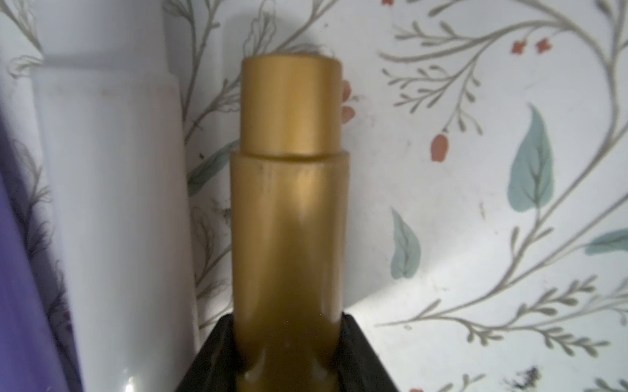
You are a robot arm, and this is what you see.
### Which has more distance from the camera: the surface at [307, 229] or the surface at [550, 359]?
Probably the surface at [550, 359].

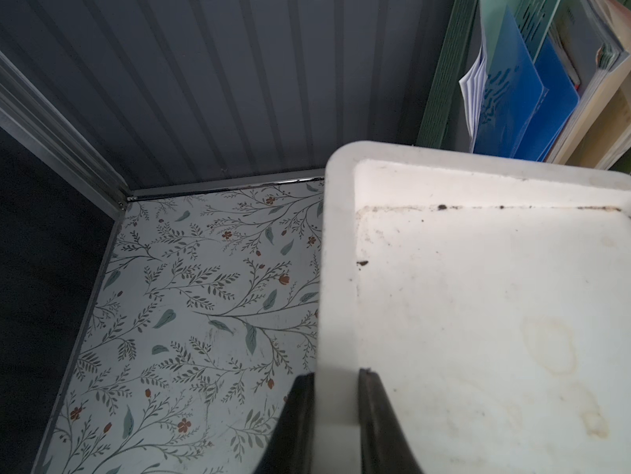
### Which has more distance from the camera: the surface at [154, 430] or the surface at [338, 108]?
Probably the surface at [338, 108].

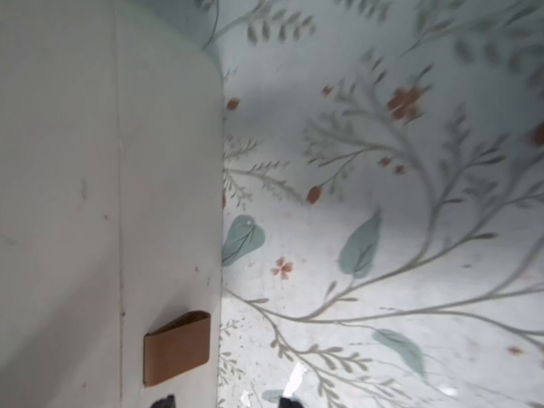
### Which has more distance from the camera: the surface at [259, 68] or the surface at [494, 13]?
Probably the surface at [259, 68].

